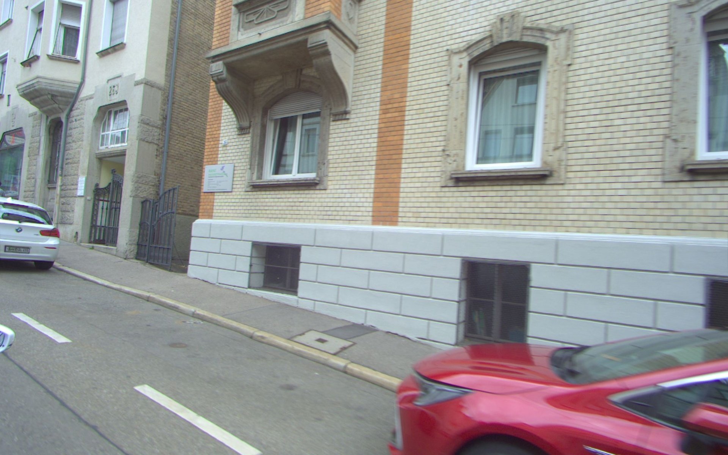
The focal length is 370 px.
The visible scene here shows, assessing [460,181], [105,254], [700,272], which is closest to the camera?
[700,272]

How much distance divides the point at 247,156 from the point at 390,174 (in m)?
3.57

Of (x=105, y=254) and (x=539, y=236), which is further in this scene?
(x=105, y=254)

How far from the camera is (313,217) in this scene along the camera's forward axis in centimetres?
702

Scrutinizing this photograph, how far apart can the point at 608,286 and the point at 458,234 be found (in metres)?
1.95

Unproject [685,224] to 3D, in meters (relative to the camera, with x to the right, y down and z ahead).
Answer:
(3.64, -0.15, 4.25)

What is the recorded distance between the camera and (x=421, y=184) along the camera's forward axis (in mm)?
5915

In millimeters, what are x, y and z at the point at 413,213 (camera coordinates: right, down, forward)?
(760, -369, 5963)

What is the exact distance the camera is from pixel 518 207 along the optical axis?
17.0 feet

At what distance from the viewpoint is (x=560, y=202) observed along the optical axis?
16.1 feet

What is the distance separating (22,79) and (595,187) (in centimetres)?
1764

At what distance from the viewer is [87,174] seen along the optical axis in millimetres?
11873

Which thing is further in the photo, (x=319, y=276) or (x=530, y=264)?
(x=319, y=276)

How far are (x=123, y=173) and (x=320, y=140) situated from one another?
937 centimetres

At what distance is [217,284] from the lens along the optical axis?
815 cm

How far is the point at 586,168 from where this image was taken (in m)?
4.77

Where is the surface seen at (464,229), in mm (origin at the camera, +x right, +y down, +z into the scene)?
(1452, -122, 5518)

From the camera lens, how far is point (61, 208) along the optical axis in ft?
41.4

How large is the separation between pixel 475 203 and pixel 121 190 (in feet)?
40.4

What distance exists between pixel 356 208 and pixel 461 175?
6.34 feet

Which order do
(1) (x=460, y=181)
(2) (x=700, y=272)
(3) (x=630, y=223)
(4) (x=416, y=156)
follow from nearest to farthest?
(2) (x=700, y=272) < (3) (x=630, y=223) < (1) (x=460, y=181) < (4) (x=416, y=156)

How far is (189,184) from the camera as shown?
11.8 m

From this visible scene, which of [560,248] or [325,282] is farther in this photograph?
[325,282]
